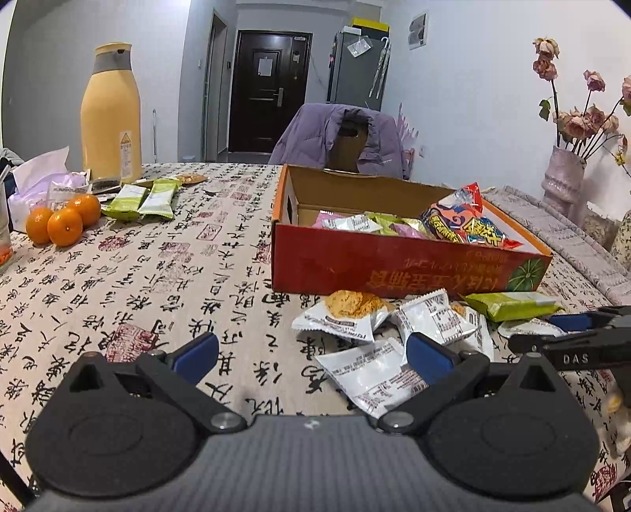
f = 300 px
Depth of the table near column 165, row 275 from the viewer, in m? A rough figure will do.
The camera is 0.27 metres from the table near column 165, row 275.
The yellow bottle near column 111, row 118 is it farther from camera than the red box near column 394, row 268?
Yes.
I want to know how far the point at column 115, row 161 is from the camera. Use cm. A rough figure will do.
45 centimetres or so.
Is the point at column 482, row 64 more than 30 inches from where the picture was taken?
Yes.
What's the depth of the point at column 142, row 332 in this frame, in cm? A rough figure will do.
Its depth is about 20 centimetres.
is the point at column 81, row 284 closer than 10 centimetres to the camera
No.
